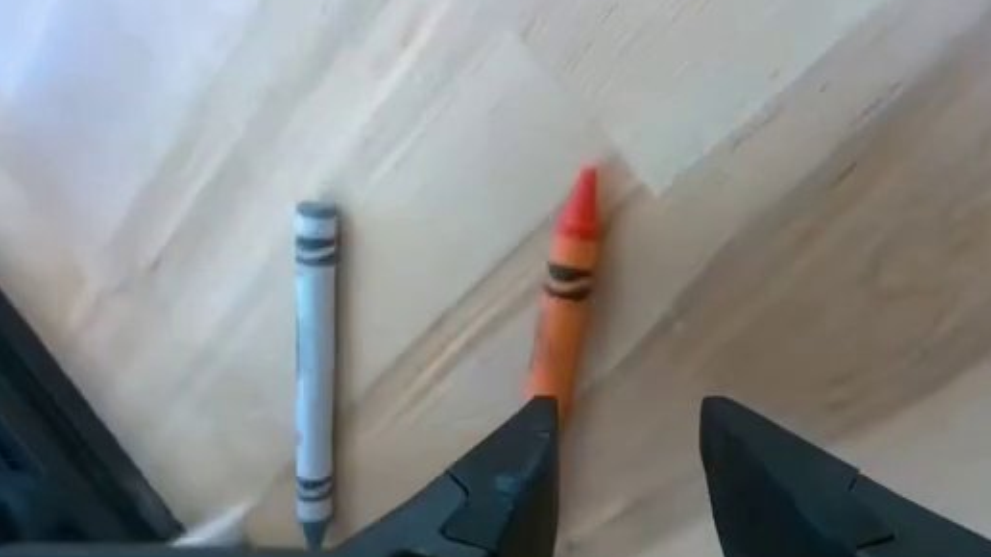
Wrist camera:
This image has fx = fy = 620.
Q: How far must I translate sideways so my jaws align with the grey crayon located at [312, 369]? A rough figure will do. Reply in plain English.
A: For the grey crayon located at [312, 369]: 7 cm to the left.
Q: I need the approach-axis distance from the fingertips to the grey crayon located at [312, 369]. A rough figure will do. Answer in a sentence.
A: That'd be 4 cm.
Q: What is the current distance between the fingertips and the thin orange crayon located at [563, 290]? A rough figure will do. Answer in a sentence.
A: The thin orange crayon located at [563, 290] is 3 cm away.
